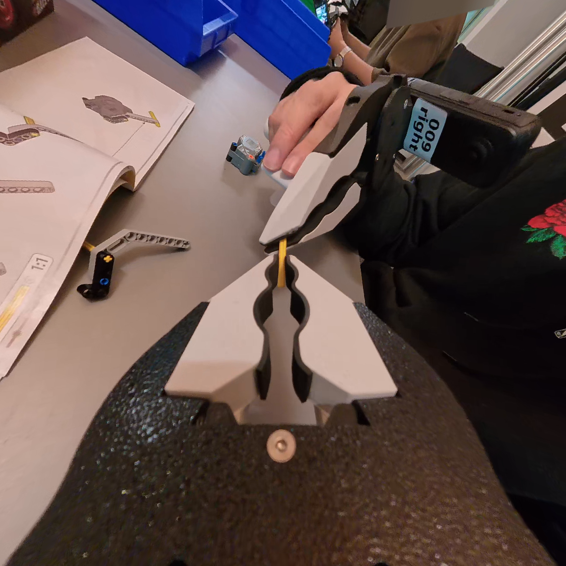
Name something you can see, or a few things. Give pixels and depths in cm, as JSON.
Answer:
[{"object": "open instruction booklet", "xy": [76, 128], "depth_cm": 21.7}, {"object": "bent beam assembly", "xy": [103, 270], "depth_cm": 16.1}, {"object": "small built block", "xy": [245, 154], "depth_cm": 30.0}]

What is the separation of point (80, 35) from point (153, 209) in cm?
25.5

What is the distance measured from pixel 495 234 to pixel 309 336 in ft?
1.060

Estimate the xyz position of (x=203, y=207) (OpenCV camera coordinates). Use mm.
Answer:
(-85, -81, 255)

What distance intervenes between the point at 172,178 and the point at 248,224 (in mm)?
91

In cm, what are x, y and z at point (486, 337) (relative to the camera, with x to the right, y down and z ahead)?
(21.8, 5.8, 25.4)

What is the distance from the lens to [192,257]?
0.220 m

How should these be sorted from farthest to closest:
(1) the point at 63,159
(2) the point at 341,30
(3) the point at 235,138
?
1. (2) the point at 341,30
2. (3) the point at 235,138
3. (1) the point at 63,159

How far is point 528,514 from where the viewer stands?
201 millimetres

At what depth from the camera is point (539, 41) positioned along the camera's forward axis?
2470mm

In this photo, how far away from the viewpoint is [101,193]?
0.165 m

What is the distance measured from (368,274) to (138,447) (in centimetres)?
36.6

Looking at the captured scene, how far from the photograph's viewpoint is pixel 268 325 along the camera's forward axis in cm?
23.0

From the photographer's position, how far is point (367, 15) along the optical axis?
156.6cm

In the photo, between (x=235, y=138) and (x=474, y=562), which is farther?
(x=235, y=138)

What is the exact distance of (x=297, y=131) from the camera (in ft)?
0.574

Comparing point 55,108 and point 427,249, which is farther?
point 427,249

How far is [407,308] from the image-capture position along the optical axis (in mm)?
302
